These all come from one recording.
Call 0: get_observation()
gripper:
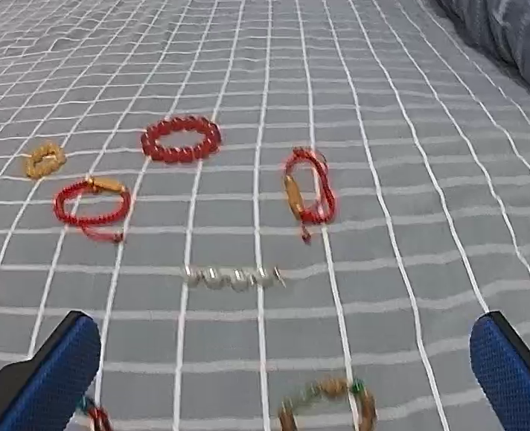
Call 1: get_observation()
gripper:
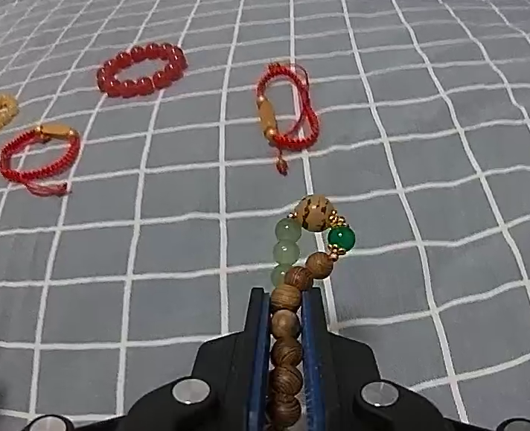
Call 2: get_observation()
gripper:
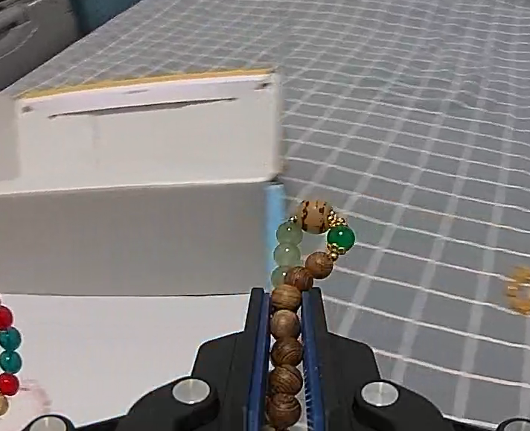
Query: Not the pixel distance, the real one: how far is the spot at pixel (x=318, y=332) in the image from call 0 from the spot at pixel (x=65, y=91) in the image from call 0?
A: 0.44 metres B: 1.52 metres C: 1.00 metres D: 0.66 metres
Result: A
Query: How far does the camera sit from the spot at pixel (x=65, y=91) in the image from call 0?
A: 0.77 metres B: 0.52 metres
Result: B
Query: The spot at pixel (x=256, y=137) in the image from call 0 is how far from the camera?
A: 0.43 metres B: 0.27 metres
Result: A
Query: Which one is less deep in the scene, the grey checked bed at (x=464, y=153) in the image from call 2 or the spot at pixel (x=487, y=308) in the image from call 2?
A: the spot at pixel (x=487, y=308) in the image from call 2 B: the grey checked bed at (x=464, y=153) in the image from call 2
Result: A
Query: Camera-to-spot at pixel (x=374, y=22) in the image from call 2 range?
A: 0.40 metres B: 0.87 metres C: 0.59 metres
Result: B
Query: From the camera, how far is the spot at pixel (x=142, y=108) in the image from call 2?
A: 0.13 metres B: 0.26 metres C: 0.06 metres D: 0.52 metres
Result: D
